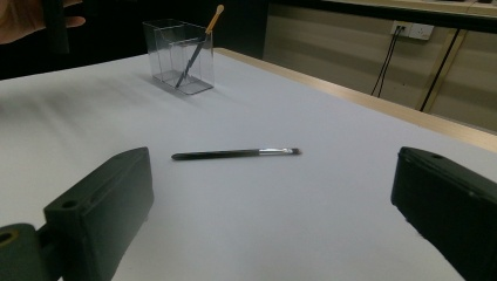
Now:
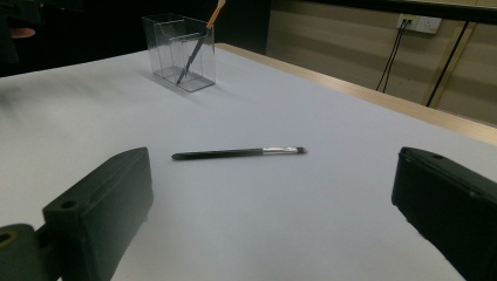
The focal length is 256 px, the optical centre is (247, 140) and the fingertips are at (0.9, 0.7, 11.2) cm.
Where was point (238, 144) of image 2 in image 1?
[236, 145]
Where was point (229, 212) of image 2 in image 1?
[227, 210]
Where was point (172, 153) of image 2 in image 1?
[172, 154]
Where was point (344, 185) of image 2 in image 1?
[339, 185]
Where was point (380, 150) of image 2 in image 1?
[375, 152]
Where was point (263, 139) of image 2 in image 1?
[259, 141]
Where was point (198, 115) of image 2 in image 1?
[197, 117]
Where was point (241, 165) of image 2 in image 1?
[239, 165]
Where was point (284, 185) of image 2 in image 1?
[281, 184]
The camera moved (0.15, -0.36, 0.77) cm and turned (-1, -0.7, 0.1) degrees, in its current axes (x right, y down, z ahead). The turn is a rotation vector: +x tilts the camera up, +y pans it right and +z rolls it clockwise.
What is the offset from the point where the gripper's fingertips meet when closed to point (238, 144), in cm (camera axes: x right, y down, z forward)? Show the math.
Same point in image 1: (236, 145)
Lens distortion: small
With the camera's turn undone = (236, 145) rotated by (1, 0.7, -0.1) degrees = (239, 141)
Shift in y = 141 - 144 = -3 px, too small to triangulate
Estimated depth ≈ 30.9 cm
Right of the camera = (x - centre x) × depth / focal length = (238 - 247) × 30.9 / 256 = -1.1 cm
Down from the camera = (y - centre y) × depth / focal length = (144 - 140) × 30.9 / 256 = 0.5 cm
From the fingertips = (right, down, depth) - fingertips = (-1.1, 0.5, 30.9) - (0.9, 0.7, 11.2) = (-2.0, -0.2, 19.7) cm
Between the fingers? no
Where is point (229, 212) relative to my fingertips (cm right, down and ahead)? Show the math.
Same point in image 1: (227, 210)
Lens distortion: small
With the camera's turn undone = (227, 210) rotated by (1, 0.7, -0.1) degrees = (230, 205)
Shift in y = 205 - 212 = -7 px, too small to triangulate
Estimated depth ≈ 22.7 cm
Right of the camera ≈ -1.7 cm
Down from the camera ≈ 6.5 cm
From the fingertips = (right, down, depth) - fingertips = (-1.7, 6.5, 22.7) - (0.9, 0.7, 11.2) = (-2.6, 5.8, 11.5) cm
Between the fingers? no
